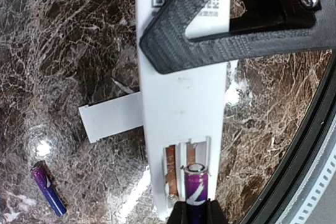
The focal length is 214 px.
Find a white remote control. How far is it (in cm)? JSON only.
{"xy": [179, 95], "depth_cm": 8.4}
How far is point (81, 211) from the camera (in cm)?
14.0
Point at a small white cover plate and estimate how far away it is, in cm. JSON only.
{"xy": [111, 120], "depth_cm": 14.1}
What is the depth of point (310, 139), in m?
0.224
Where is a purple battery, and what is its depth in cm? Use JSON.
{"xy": [197, 185], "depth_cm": 7.9}
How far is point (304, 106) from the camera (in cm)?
21.3
